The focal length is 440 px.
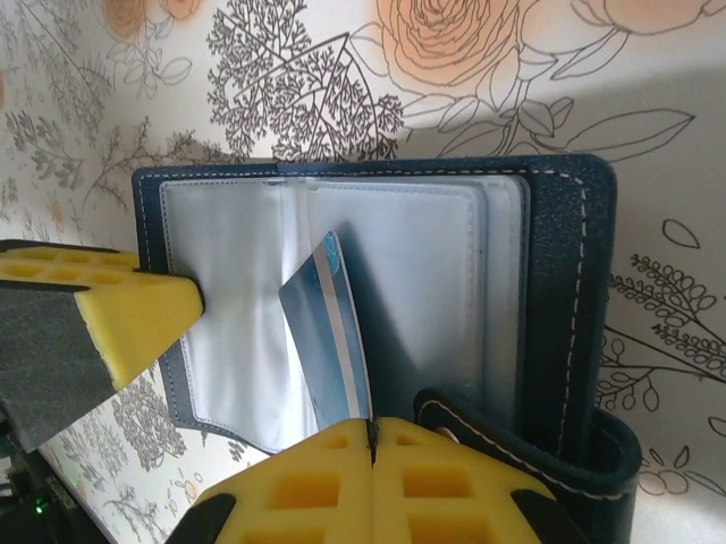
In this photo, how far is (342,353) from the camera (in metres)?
0.108

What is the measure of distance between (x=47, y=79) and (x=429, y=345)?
0.256 m

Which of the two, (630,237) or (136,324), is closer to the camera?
(630,237)

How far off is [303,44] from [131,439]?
0.753 feet

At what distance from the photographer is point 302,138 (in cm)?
13.0

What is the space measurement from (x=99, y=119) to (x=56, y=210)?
0.084m

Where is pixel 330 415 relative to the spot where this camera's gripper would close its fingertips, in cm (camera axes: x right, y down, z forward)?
(-1.1, 0.3, 2.5)

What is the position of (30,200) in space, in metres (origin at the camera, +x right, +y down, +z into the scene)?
(-0.214, -0.046, 0.279)

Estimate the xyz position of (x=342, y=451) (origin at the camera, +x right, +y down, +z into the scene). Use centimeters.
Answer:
(-0.4, 3.1, 7.5)

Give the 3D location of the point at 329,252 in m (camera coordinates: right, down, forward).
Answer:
(-0.009, -0.005, 0.106)

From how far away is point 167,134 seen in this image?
17.2 cm

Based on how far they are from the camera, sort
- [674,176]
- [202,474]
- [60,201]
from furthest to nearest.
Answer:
[60,201], [202,474], [674,176]

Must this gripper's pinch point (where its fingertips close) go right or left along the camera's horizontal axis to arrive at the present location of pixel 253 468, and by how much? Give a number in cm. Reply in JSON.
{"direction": "left", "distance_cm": 1.9}

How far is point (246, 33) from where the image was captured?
137 mm

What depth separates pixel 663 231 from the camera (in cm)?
8.1

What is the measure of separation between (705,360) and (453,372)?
4.6 centimetres

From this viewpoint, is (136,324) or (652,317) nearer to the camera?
(652,317)

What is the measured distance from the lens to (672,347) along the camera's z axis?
0.083 meters

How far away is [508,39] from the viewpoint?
3.60 inches

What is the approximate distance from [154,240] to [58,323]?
4.2cm

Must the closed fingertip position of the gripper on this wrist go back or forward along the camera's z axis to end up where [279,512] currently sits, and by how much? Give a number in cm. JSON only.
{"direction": "back", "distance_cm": 3.4}

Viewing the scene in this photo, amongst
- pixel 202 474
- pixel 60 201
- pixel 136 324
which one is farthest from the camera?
pixel 60 201

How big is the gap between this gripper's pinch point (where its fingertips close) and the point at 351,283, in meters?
0.037

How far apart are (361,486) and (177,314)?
11.1cm

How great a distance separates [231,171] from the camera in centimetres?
14.0

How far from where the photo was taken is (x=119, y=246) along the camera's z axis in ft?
0.700

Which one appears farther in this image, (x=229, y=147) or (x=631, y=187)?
(x=229, y=147)
